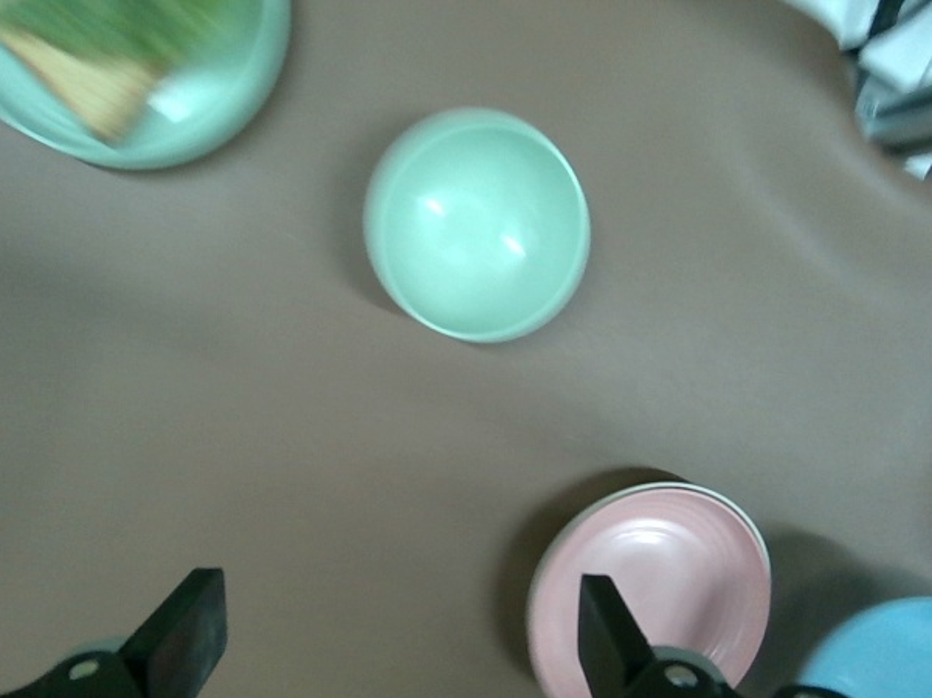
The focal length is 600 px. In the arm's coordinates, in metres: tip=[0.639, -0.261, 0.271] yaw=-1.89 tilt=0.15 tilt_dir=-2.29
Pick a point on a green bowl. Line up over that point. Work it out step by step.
Green bowl: pixel (475, 210)
Going straight down, the gripper lands at: (373, 411)
Gap right in the image ≈ 0.072 m
Gap up in the image ≈ 0.139 m
Image right, in the arm's axes = (cos(yaw), sin(yaw)) = (cos(-1.89), sin(-1.89)) = (-0.314, -0.949)
Image up, in the arm's axes = (-sin(yaw), cos(yaw)) = (0.949, -0.314)
Move = gap right · image right + gap up · image up = 0.072 · (-0.314, -0.949) + 0.139 · (0.949, -0.314) = (0.109, -0.112) m
New position = tip + move = (0.639, -0.261) + (0.109, -0.112) = (0.748, -0.373) m
Distance to move = √(0.109² + (-0.112)²) = 0.156 m
Lined up to begin with (within 0.02 m)? 0.156 ≥ 0.02, so no
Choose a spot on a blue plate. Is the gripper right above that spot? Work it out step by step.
Blue plate: pixel (210, 96)
Going straight down, the gripper lands at: (373, 411)
Gap right in the image ≈ -0.096 m
Gap up in the image ≈ 0.210 m
Image right, in the arm's axes = (cos(yaw), sin(yaw)) = (cos(-1.89), sin(-1.89)) = (-0.314, -0.949)
Image up, in the arm's axes = (-sin(yaw), cos(yaw)) = (0.949, -0.314)
Move = gap right · image right + gap up · image up = -0.096 · (-0.314, -0.949) + 0.210 · (0.949, -0.314) = (0.229, 0.025) m
New position = tip + move = (0.639, -0.261) + (0.229, 0.025) = (0.868, -0.236) m
Distance to move = √(0.229² + 0.025²) = 0.230 m
Lined up (within 0.02 m)? 0.230 ≥ 0.02, so no
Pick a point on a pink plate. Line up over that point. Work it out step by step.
Pink plate: pixel (686, 559)
Going straight down, the gripper lands at: (373, 411)
Gap right in the image ≈ 0.237 m
Gap up in the image ≈ -0.126 m
Image right, in the arm's axes = (cos(yaw), sin(yaw)) = (cos(-1.89), sin(-1.89)) = (-0.314, -0.949)
Image up, in the arm's axes = (-sin(yaw), cos(yaw)) = (0.949, -0.314)
Move = gap right · image right + gap up · image up = 0.237 · (-0.314, -0.949) + (-0.126) · (0.949, -0.314) = (-0.194, -0.185) m
New position = tip + move = (0.639, -0.261) + (-0.194, -0.185) = (0.445, -0.446) m
Distance to move = √((-0.194)² + (-0.185)²) = 0.268 m
Lined up to begin with (within 0.02 m)? 0.268 ≥ 0.02, so no
